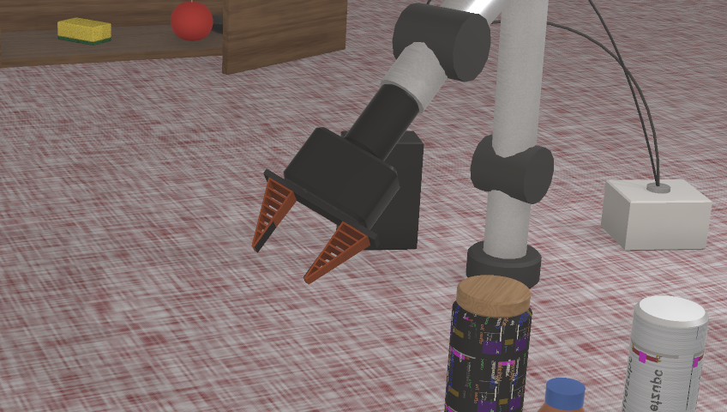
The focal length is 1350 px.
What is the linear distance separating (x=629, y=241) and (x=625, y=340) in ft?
0.91

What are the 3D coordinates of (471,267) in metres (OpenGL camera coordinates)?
(0.124, -0.071, -1.563)

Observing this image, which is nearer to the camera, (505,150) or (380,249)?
(505,150)

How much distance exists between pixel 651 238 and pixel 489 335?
0.60 m

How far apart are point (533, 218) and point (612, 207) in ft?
0.37

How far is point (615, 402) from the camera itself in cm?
129.7

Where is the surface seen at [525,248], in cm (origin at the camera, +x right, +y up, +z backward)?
(18.7, -4.9, -156.0)

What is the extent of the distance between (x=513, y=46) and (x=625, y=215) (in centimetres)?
33.0

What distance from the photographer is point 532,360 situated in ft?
4.52

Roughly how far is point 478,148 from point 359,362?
0.32 metres

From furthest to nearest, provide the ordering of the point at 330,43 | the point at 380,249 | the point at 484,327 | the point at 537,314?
the point at 330,43 → the point at 380,249 → the point at 537,314 → the point at 484,327

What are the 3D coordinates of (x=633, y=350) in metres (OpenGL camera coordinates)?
(0.242, -0.130, -1.215)

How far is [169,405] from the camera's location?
49.08 inches

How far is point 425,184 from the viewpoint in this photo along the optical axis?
1.91 metres

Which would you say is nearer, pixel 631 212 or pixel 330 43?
pixel 631 212

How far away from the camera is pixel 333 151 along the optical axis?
4.119 feet

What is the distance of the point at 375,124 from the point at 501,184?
298mm

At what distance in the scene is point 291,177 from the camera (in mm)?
1252

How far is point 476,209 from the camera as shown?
5.975 ft

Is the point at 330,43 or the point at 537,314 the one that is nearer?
the point at 537,314

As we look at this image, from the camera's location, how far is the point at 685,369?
1196 millimetres

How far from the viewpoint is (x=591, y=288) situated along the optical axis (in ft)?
5.15

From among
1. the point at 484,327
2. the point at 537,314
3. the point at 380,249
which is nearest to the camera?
the point at 484,327
